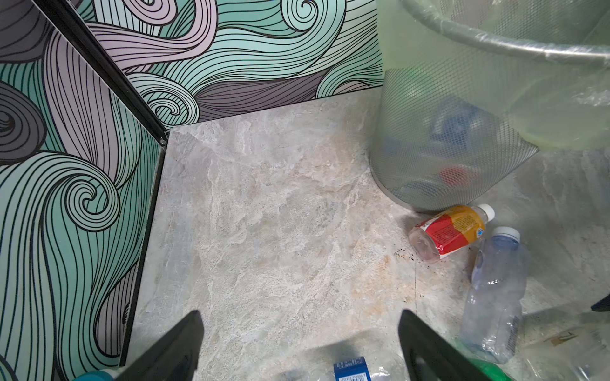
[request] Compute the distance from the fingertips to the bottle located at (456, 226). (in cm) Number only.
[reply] 33.1
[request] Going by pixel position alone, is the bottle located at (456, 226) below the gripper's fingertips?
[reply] no
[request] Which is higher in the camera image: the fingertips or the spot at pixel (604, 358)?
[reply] the fingertips
